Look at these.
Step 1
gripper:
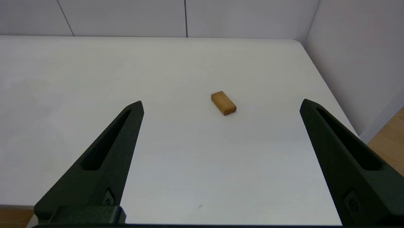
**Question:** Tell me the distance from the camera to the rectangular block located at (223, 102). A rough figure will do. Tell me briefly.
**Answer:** Looks like 430 mm.

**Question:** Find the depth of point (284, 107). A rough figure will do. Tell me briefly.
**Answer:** It's roughly 444 mm from the lens.

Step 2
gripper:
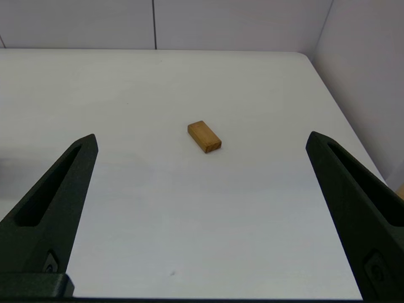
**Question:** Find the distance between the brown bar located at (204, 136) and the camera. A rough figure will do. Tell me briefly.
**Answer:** It's about 432 mm away.

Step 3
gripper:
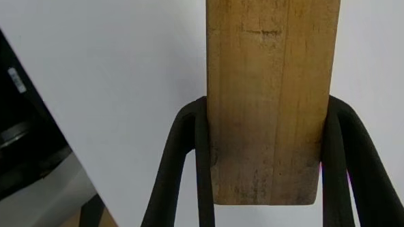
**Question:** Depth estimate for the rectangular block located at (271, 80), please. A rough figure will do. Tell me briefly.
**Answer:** Maybe 120 mm.

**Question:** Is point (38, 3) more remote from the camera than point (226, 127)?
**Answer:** yep

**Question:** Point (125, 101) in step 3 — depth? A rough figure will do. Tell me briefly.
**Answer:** It's about 272 mm away.

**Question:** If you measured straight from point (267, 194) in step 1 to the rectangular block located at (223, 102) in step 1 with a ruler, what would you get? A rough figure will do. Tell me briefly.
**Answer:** 198 mm or so.

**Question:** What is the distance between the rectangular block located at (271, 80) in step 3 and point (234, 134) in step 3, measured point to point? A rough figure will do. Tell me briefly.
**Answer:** About 19 mm, straight-line.

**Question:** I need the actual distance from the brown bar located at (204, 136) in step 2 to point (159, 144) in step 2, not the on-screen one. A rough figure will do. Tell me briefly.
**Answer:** Somewhere around 73 mm.

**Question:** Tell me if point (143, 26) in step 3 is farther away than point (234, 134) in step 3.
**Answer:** yep

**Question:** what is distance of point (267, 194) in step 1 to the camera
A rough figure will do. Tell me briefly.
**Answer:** Approximately 305 mm.

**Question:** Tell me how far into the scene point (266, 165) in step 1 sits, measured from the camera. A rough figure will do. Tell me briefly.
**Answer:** Point (266, 165) in step 1 sits about 341 mm away.

